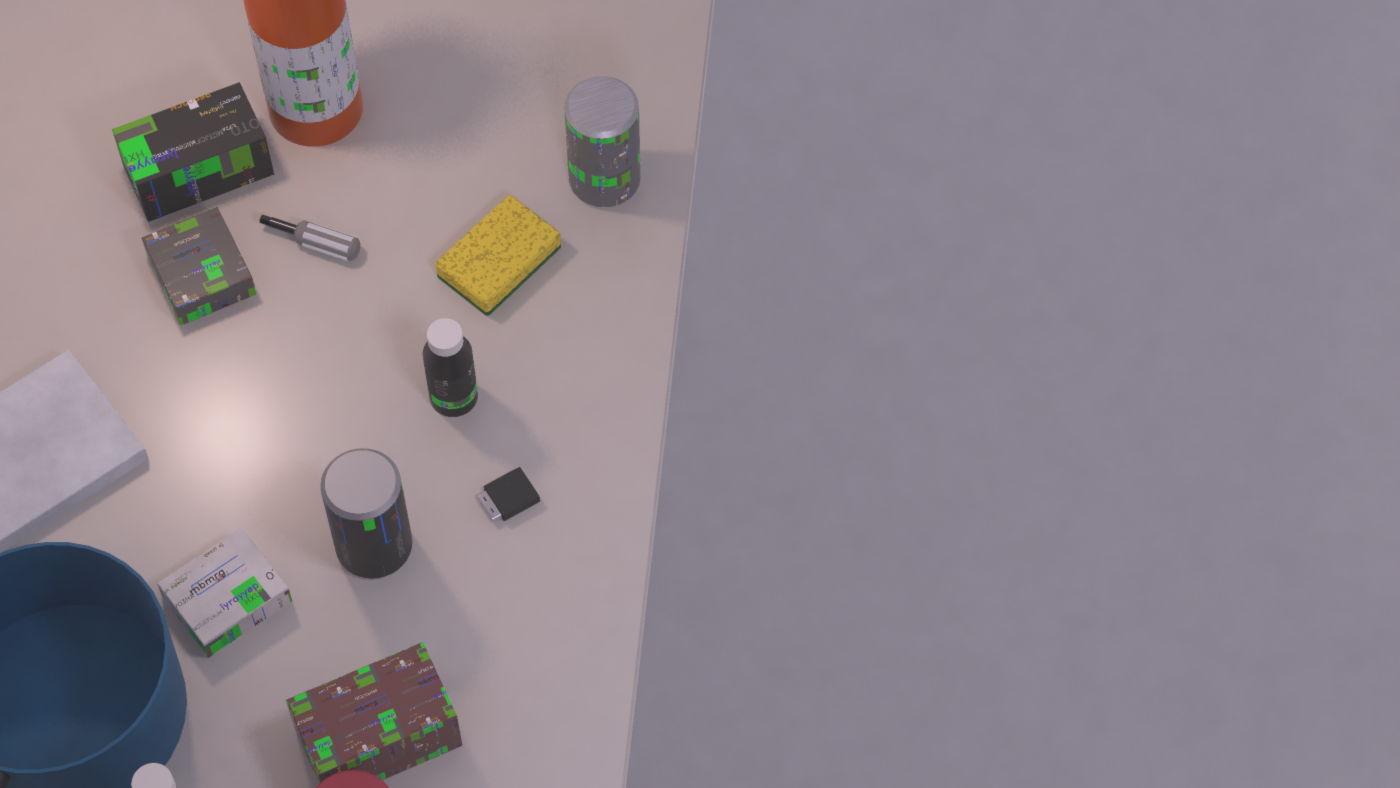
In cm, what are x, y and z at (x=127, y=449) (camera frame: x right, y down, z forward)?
(-49.4, 4.8, 246.4)

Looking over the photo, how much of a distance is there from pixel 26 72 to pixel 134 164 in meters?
0.201

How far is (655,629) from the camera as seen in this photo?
337.8 cm

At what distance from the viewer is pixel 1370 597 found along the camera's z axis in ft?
11.165

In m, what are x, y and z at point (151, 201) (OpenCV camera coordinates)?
(-0.495, -0.174, 2.573)

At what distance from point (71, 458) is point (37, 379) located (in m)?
0.086

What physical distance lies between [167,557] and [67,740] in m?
0.181

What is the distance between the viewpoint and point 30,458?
8.069 feet

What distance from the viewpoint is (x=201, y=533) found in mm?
2449

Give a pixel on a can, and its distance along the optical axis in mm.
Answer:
(367, 513), 2324 mm

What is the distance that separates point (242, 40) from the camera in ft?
8.842

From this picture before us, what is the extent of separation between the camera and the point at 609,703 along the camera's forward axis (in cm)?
237.6

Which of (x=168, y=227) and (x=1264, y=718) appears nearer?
(x=168, y=227)

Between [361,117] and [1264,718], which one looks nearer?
[361,117]

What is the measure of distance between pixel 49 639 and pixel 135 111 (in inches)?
21.13

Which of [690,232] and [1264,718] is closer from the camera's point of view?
[1264,718]

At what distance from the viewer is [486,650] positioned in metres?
2.398

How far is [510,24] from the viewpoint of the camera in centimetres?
270.6
